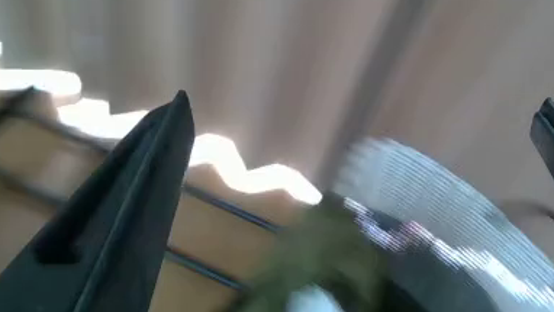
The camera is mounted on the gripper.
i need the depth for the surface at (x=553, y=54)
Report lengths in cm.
71.1 cm
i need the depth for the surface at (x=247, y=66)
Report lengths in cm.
93.2 cm
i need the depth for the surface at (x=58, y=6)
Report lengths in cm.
95.4 cm
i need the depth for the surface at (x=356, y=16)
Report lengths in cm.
79.0 cm
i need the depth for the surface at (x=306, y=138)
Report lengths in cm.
104.5 cm
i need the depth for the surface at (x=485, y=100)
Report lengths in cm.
81.8 cm
